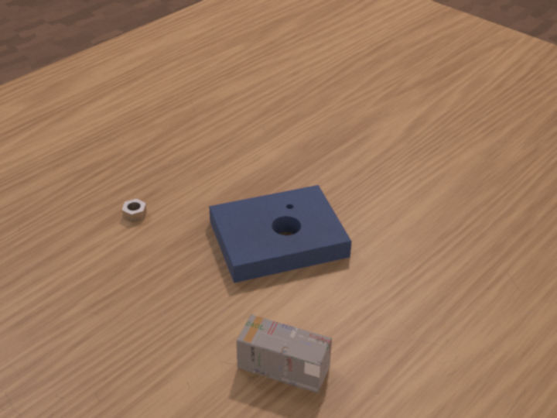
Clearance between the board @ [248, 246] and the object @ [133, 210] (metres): 0.059 meters
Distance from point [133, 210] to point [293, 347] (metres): 0.236 meters
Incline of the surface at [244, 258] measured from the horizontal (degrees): 0 degrees
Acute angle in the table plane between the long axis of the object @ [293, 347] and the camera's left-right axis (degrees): 21 degrees
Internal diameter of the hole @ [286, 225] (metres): 0.025 meters
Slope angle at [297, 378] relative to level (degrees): 90 degrees
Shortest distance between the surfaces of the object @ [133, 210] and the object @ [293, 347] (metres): 0.174 meters
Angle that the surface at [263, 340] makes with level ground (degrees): 0 degrees
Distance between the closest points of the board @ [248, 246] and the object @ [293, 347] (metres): 0.064 meters
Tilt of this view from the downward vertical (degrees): 50 degrees
